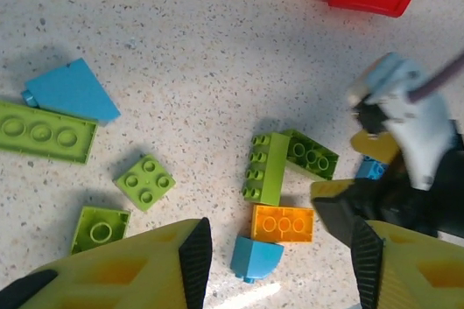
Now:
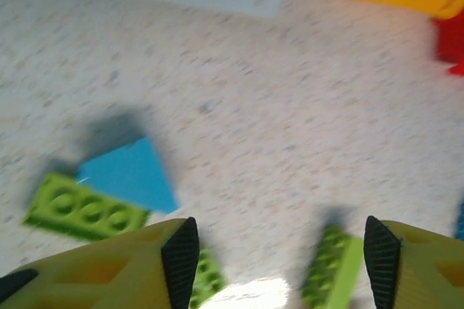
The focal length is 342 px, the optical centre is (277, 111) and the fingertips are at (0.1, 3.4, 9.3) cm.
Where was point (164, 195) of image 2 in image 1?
[106, 113]
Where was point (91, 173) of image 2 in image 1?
[35, 89]
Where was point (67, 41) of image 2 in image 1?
out of view
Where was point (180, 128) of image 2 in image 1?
[110, 63]
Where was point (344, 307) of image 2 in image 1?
[278, 193]
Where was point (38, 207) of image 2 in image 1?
out of view
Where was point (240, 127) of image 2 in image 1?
[164, 60]
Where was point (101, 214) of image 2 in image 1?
[50, 134]
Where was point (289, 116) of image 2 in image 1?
[205, 49]
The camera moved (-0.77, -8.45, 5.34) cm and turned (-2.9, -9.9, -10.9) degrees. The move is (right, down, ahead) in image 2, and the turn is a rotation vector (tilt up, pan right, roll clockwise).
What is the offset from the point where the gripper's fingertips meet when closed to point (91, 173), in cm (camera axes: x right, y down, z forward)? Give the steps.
Same point in image 1: (35, 89)
Lens distortion: small
Without the rotation = (35, 89) rotated by (2.9, 9.9, 10.9) degrees = (122, 38)
Parallax in y = 38 − 173 = -135 px
Pixels from centre = 38 − 111 = -73 px
Depth = (focal length × move down − pixels from centre × move ahead) ÷ parallax = (342 × (-8.45) − (-73) × 5.34) ÷ (-135) = (-2889.9 − (-389.82)) ÷ (-135) = -2500.08 ÷ (-135) = 18.5 cm
Right of the camera = (x − centre x) × depth ÷ focal length = (91 − 277) × 18.5 ÷ 342 = -10.1 cm
Down from the camera = (y − centre y) × depth ÷ focal length = (173 − 111) × 18.5 ÷ 342 = 3.4 cm
Offset = (right, down, depth) − fingertips = (-10.1, 3.4, 18.5) − (0.1, 3.4, 9.3) = (-10.2, 0.0, 9.2) cm
Between the fingers? no
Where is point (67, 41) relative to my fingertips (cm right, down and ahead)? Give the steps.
Same point in image 1: out of view, so can't triangulate
Depth by eye ≈ 20.9 cm
Right of the camera ≈ -13.0 cm
Down from the camera ≈ -4.3 cm
Offset = (right, down, depth) − fingertips = (-13.0, -4.3, 20.9) − (0.1, 3.4, 9.3) = (-13.1, -7.7, 11.6) cm
Between the fingers? no
